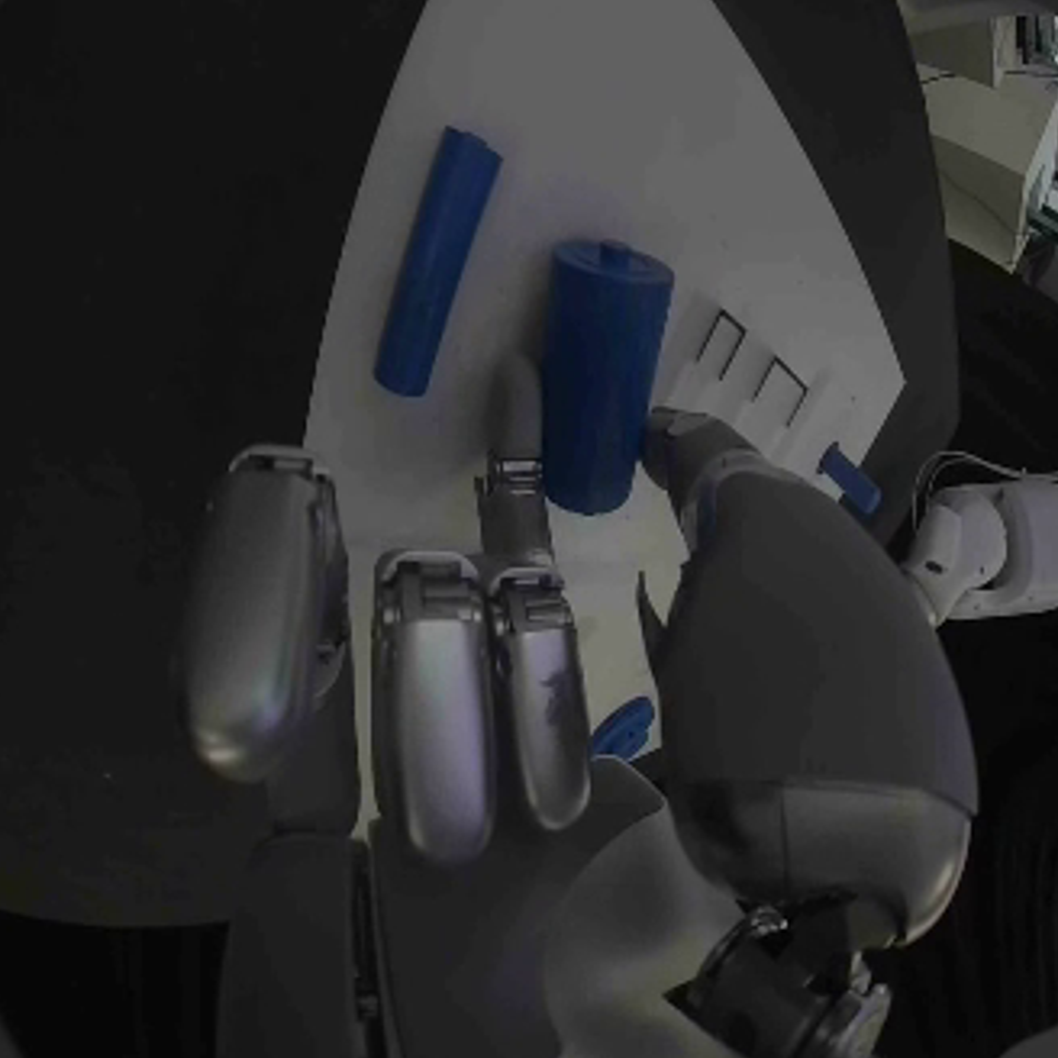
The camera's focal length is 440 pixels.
Operator: If the arm picks up the thin bar and sets it down on the thick cylinder at (598, 369), is its sideways motion in the image rightward?
Robot: yes
Operator: Suppose the thick cylinder at (598, 369) stays put and the thin bar gets nudged toward it. Seen from the camera, does the thin bar slide left or right?
Robot: right
